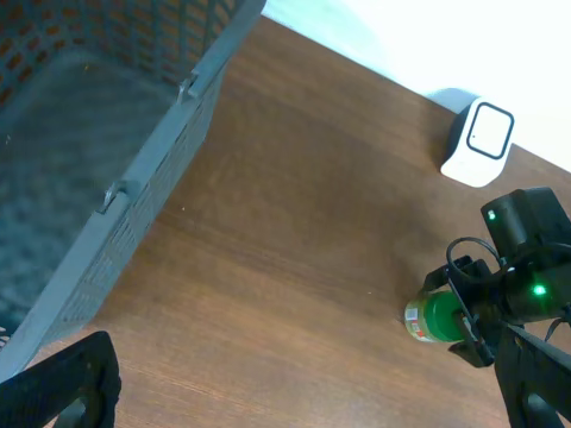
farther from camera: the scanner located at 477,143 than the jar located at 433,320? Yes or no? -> Yes.
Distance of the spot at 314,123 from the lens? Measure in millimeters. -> The spot at 314,123 sits about 649 mm away.
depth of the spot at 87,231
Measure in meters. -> Depth: 0.254 m.
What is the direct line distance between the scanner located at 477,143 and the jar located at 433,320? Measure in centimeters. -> Roughly 32.3 cm in a straight line.
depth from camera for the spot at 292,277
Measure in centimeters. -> 55.9 cm or so.
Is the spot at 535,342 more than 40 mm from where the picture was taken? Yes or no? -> Yes.
